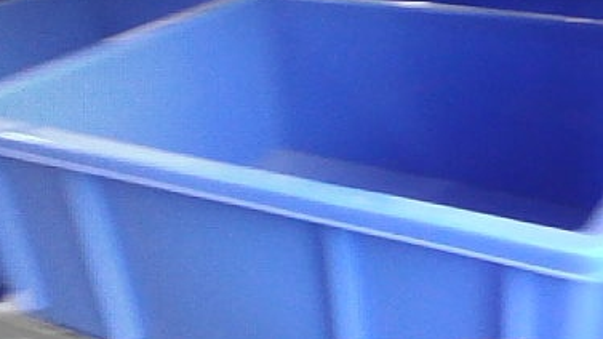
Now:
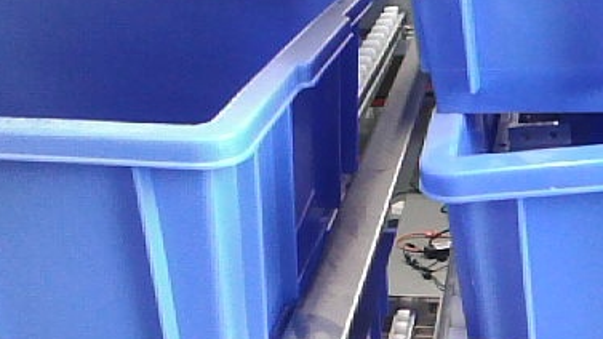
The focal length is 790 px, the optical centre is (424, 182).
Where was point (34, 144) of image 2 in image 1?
[428, 231]
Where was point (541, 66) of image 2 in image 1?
out of view
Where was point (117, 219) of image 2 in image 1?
[490, 307]
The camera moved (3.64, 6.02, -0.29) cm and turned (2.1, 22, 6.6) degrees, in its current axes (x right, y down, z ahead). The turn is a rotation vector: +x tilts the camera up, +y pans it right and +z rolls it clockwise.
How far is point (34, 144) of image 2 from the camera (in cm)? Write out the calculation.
Match in image 1: (428, 231)
Lens distortion: small
Without the rotation = (428, 231) rotated by (-2.1, -22, -6.6) degrees = (118, 283)
Shift in y = 283 − 144 = 139 px
Pixels from centre = 283 − 182 = 101 px
Depth = (focal length × move down − pixels from centre × move ahead) / shift = (790 × 6.02 − 101 × (-0.29)) / 139 = (4755.8 − (-29.29)) / 139 = 4785.09 / 139 = 34.4 cm
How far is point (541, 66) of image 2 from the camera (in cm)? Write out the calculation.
Match in image 1: out of view, so can't triangulate
Depth ≈ 38.5 cm
